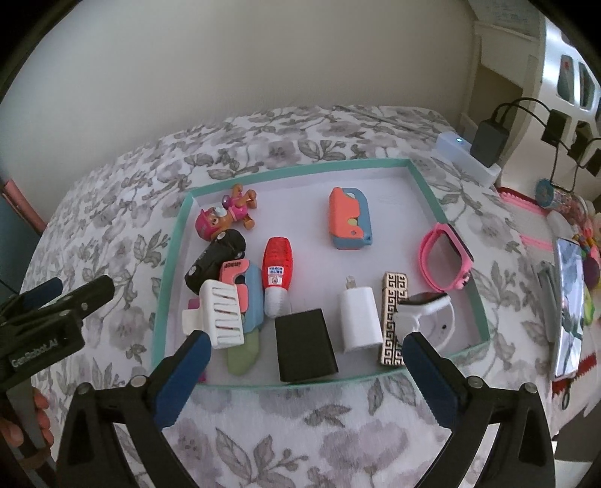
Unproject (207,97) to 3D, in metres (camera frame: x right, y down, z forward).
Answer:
(-0.237, -0.404, 0.415)

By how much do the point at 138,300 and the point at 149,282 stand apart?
28 millimetres

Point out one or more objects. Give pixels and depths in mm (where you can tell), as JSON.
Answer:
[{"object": "toy pup", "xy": [225, 214], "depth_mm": 232}, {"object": "phone", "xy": [569, 308]}, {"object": "toy car", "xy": [214, 259], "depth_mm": 206}, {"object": "teal tray", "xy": [171, 263], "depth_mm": 219}, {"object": "pink watch", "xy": [447, 259], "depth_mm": 206}]

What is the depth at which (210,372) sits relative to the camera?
7.11 inches

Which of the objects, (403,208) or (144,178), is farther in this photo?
(144,178)

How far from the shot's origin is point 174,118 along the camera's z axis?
1.472 feet

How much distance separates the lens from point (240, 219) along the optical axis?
250 millimetres

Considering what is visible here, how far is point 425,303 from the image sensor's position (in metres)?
0.145

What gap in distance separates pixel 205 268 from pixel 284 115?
371 mm

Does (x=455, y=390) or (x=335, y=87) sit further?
(x=335, y=87)

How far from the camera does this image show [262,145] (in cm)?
32.5

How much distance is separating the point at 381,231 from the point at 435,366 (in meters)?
0.180

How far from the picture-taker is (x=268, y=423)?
0.157m

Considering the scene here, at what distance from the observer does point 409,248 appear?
220mm

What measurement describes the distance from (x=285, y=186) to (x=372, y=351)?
213mm

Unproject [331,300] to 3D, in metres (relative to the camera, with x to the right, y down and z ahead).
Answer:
(0.023, 0.032, 0.203)

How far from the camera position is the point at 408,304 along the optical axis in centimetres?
15.5

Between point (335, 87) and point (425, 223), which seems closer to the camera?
point (425, 223)
